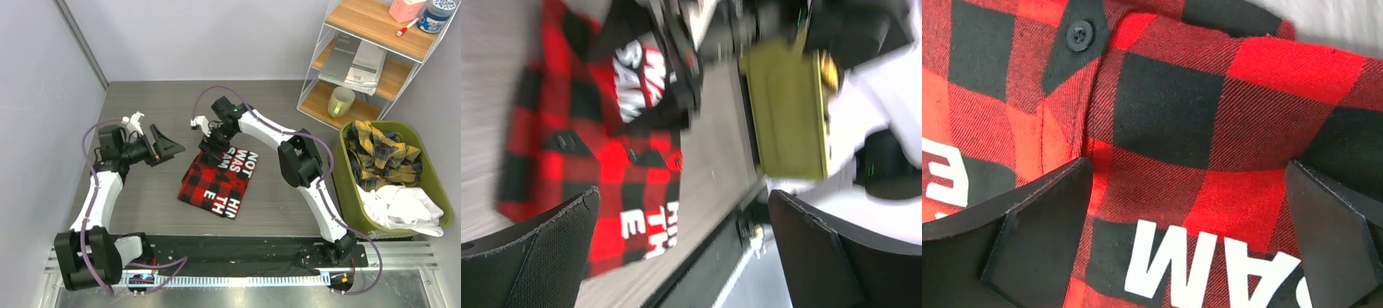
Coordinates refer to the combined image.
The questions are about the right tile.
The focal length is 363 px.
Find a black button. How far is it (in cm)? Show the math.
Position in the image: (1081, 34)
Endpoints: (1070, 47), (1090, 23)
Span in the image = sqrt((1090 - 1070)**2 + (47 - 23)**2) = 31 px
Real span ~ 1.2 cm
Depth = focal length * real span / span in the image = 363 * 1.2 / 31 = 14.1 cm
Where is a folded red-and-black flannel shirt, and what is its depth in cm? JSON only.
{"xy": [1173, 116], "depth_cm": 13.5}
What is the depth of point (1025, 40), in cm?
15.0
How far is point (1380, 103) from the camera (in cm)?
12.1
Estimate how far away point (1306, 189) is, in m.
0.123
